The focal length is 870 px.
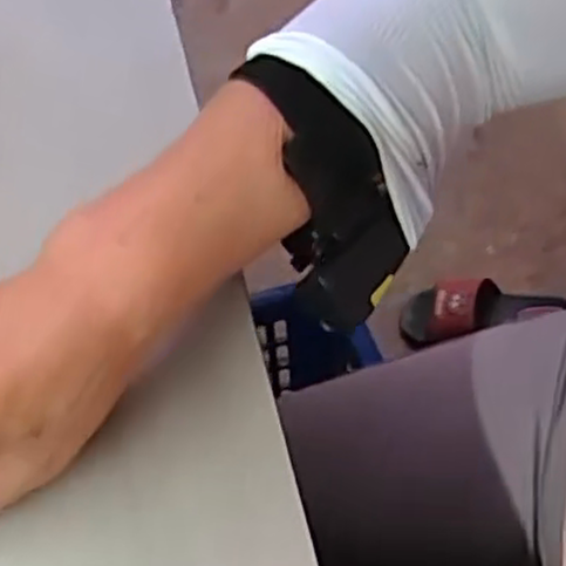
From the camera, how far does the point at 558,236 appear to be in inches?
48.26

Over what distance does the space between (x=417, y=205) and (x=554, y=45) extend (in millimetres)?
79

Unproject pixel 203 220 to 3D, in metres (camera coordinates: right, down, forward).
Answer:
(-0.029, -0.021, 0.317)

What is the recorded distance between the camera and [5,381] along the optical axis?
28.6 cm

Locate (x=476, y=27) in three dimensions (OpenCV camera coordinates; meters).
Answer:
(0.073, -0.095, 0.345)

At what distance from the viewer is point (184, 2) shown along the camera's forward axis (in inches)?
53.38

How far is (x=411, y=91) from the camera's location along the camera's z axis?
13.50 inches

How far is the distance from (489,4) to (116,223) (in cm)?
16.1

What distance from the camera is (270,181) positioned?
1.046ft

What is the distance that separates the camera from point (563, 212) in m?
1.206

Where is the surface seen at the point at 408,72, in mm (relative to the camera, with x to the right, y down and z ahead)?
(47, -78, 340)

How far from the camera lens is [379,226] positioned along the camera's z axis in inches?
14.27

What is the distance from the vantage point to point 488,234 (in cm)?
120.2

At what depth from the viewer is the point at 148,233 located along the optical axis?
1.016ft

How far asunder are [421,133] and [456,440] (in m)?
0.288
